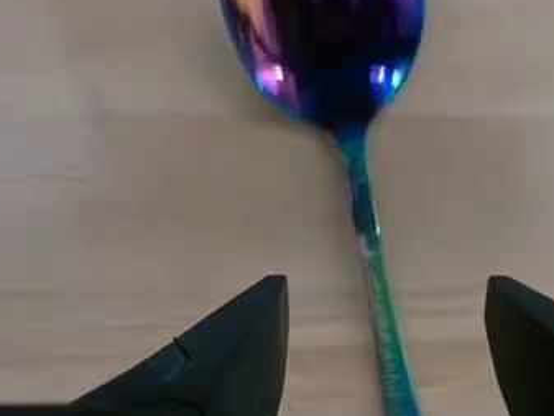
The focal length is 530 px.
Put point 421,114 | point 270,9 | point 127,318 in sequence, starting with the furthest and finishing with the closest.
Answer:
point 127,318
point 421,114
point 270,9

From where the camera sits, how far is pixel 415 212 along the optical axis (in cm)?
13.6

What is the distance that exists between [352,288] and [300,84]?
0.058 meters

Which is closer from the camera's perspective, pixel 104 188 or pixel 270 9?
pixel 270 9

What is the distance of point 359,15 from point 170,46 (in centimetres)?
4.7

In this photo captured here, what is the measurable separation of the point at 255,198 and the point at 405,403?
0.075 meters

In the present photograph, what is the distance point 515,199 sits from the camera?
13.4 centimetres

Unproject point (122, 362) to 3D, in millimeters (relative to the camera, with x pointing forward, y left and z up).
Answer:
(154, 42, -43)

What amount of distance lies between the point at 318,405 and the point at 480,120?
0.092 metres

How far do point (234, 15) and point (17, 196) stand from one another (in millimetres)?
73

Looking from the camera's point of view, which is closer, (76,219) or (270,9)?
(270,9)

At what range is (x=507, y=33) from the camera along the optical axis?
0.122 meters

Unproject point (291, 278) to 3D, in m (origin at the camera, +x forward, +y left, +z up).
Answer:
(0.144, -0.004, -0.019)

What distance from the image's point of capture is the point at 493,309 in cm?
9.7

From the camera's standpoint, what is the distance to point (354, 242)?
139mm

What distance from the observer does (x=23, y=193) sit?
14.2cm

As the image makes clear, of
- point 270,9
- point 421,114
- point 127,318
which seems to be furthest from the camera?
point 127,318

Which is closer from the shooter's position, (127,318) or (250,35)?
(250,35)

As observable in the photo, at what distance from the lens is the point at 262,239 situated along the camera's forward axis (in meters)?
0.141

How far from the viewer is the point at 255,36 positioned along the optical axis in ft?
0.369

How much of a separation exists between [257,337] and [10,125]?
3.57 inches

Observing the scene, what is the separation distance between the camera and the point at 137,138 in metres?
0.136

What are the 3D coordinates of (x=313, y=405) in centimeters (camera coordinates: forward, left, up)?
(15.5, -1.1, -5.8)
